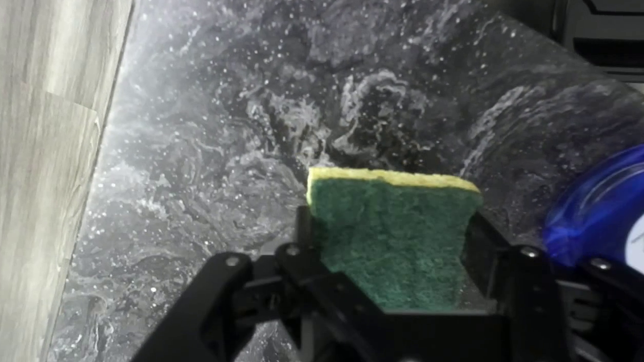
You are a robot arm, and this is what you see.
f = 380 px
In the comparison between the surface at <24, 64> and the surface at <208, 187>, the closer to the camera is the surface at <208, 187>.
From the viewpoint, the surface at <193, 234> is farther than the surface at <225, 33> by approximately 1.8 in.
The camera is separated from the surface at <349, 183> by 5.9 in.
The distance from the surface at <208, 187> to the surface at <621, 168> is 8.1 in.
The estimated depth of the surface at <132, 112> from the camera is 7.1 in.
